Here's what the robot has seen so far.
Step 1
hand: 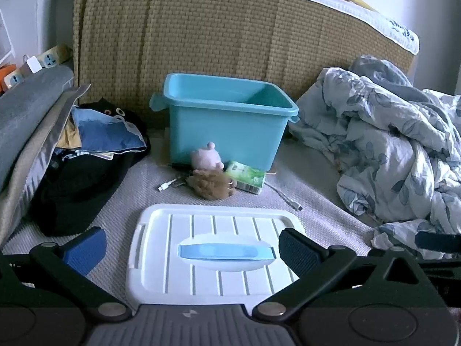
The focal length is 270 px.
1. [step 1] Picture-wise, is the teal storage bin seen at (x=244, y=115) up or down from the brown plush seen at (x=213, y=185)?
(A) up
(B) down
(A) up
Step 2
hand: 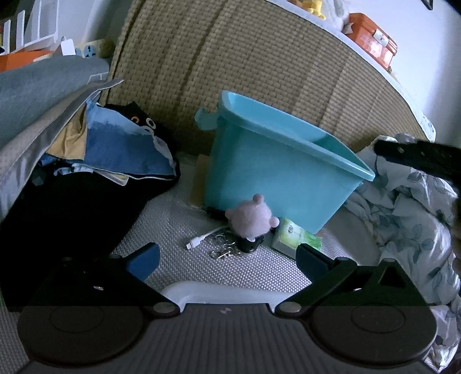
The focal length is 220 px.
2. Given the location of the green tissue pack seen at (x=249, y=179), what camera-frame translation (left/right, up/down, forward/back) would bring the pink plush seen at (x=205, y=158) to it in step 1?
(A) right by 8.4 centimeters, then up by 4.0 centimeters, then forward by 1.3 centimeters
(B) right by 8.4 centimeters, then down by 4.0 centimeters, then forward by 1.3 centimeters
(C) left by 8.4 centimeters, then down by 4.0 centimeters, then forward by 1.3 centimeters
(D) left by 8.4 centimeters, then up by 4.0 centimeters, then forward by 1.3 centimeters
(B) right by 8.4 centimeters, then down by 4.0 centimeters, then forward by 1.3 centimeters
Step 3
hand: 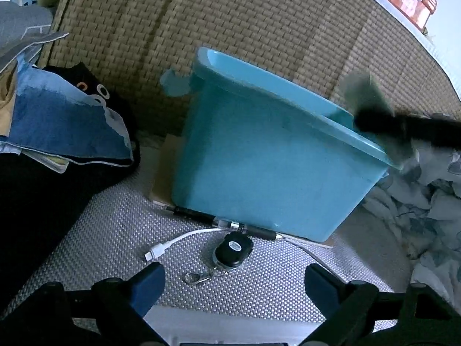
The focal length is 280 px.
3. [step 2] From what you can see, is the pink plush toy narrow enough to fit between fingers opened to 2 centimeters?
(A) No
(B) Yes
(A) No
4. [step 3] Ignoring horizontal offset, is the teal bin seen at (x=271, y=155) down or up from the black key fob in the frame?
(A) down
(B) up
(B) up
